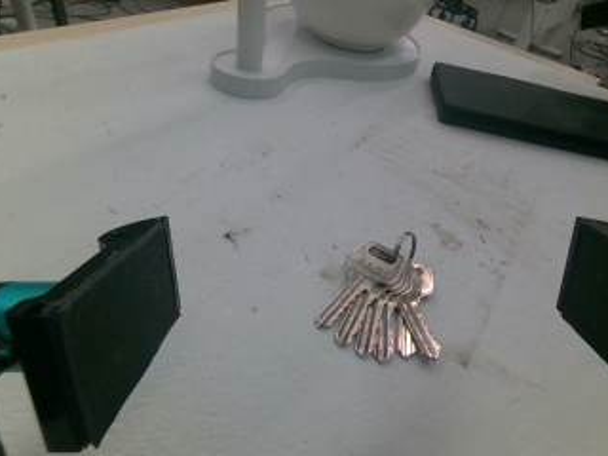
* **real distance the spot at pixel (513, 164) to the spot at pixel (542, 312) (centimeters):** 14.4
* **3D dist the keys near (382, 304) to the spot at pixel (464, 322) (centimeters):** 3.8
* **the spot at pixel (377, 246) vs the spot at pixel (61, 59) closest:** spot at pixel (377, 246)
* **line length the spot at pixel (428, 379) to the spot at pixel (61, 59) (centimeters):** 32.4
* **the spot at pixel (513, 164) distance from lens (centimeters):** 29.8
* **the keys near (382, 304) z-depth (centimeters):** 18.2
* **larger camera distance the spot at pixel (542, 312) or the spot at pixel (299, 162):** spot at pixel (299, 162)
